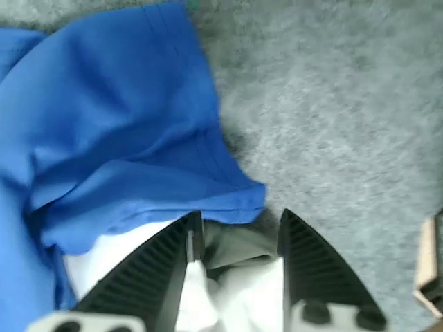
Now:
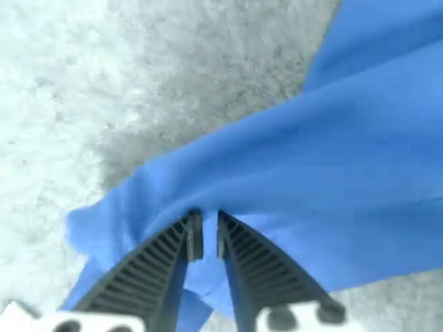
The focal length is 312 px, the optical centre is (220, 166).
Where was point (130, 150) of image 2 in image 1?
out of view
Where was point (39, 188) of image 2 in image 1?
out of view
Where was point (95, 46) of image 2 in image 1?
out of view
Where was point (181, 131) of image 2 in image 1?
out of view
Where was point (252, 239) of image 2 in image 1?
on the gripper
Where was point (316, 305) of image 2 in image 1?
on the gripper
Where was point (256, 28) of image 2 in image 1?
out of view
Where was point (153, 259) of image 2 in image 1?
on the gripper
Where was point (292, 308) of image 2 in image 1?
on the gripper
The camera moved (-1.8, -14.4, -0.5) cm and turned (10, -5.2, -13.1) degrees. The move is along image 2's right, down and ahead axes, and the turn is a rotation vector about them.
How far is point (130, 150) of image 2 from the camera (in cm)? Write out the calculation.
In image 1: out of view, so can't triangulate
Depth by eye ≈ 17.1 cm
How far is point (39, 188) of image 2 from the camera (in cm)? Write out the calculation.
In image 1: out of view, so can't triangulate
Depth by eye ≈ 18.7 cm
